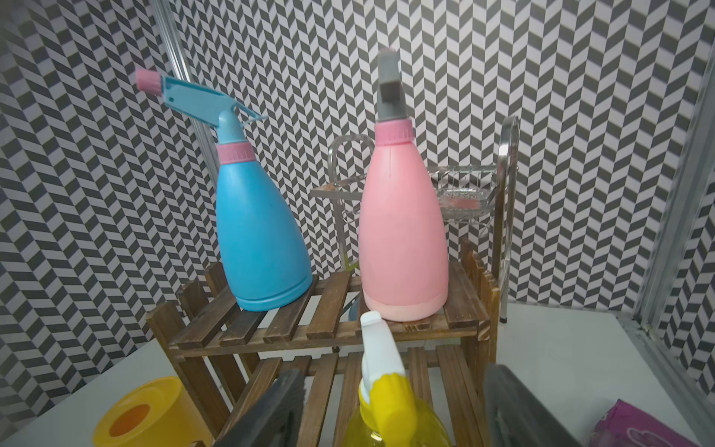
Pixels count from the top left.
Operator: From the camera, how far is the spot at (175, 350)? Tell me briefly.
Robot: Around 8.9 inches.
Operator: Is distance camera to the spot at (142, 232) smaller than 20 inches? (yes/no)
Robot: No
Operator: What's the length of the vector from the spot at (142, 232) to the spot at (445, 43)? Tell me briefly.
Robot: About 33.9 inches.
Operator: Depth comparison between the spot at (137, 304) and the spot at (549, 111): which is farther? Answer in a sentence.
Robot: The spot at (137, 304) is the more distant one.
